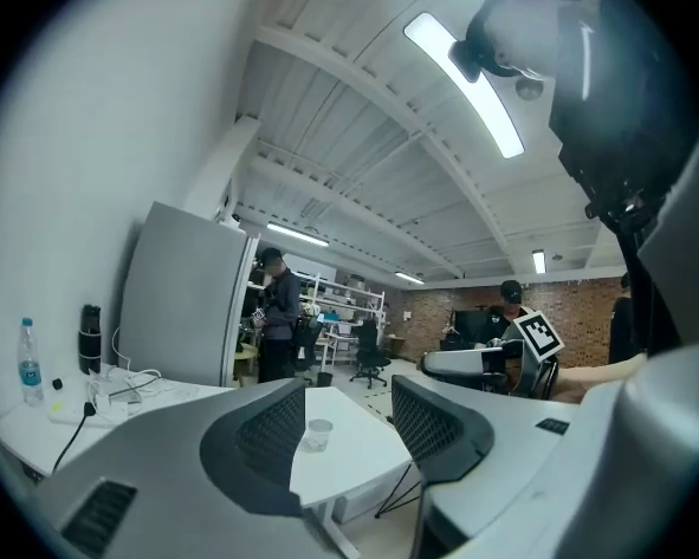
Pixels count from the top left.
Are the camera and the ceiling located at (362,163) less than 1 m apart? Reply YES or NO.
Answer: NO
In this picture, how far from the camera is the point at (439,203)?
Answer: 2.38 m
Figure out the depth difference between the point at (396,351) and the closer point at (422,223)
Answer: 2.63 m
